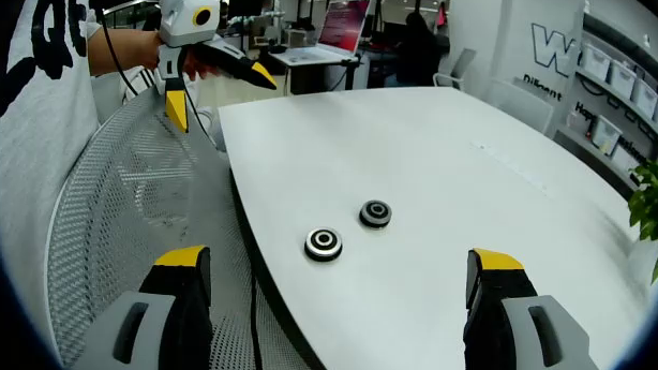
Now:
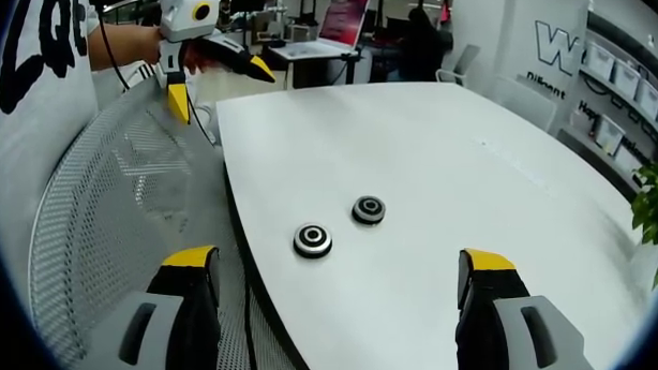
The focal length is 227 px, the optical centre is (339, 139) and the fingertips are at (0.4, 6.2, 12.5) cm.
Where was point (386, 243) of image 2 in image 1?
[393, 246]
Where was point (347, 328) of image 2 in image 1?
[361, 329]
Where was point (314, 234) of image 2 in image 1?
[325, 238]
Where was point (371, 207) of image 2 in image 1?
[378, 211]
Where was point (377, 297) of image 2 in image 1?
[388, 298]
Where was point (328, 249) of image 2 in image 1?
[338, 252]
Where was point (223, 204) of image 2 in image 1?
[229, 209]
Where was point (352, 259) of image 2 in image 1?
[361, 261]
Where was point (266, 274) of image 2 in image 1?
[278, 278]
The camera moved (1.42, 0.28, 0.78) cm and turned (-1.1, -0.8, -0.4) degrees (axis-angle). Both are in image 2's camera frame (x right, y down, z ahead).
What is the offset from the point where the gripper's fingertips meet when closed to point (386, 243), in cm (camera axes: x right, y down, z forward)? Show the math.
Match in image 1: (393, 246)
Lens distortion: small
Corrected for the turn = (393, 246) rotated by (1.1, 0.8, 0.4) degrees = (395, 241)
Shift in x = 395 − 386 = 9 px, too small to triangulate
Estimated depth ≈ 25.7 cm
Right of the camera ≈ 5.9 cm
Down from the camera ≈ 13.0 cm
From the fingertips = (right, down, depth) − fingertips = (5.9, 13.0, 25.7) − (0.4, 6.2, 12.5) = (5.5, 6.8, 13.2) cm
Would the fingertips close on that exact spot? no
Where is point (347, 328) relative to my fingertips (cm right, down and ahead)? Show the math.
Match in image 1: (361, 329)
Lens distortion: too large to triangulate
Estimated depth ≈ 16.1 cm
Right of the camera ≈ 0.8 cm
Down from the camera ≈ 18.1 cm
From the fingertips = (right, down, depth) − fingertips = (0.8, 18.1, 16.1) − (0.4, 6.2, 12.5) = (0.4, 11.9, 3.6) cm
Would the fingertips close on that exact spot? no
